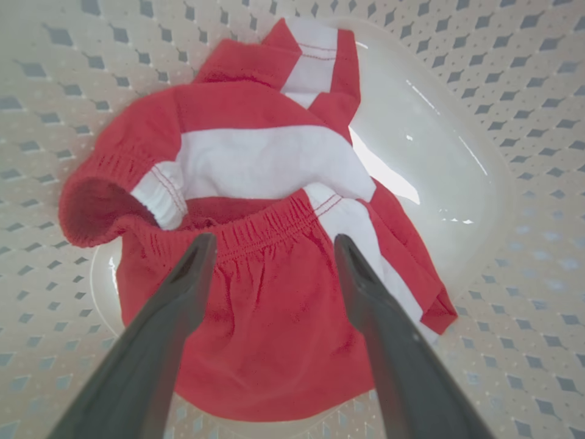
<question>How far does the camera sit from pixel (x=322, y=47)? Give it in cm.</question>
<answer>approximately 16.6 cm</answer>
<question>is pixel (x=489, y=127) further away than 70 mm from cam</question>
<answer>yes</answer>
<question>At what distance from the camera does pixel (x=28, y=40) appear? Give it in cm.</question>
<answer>approximately 8.7 cm</answer>
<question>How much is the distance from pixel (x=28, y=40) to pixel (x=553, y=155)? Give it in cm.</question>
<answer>approximately 21.6 cm</answer>
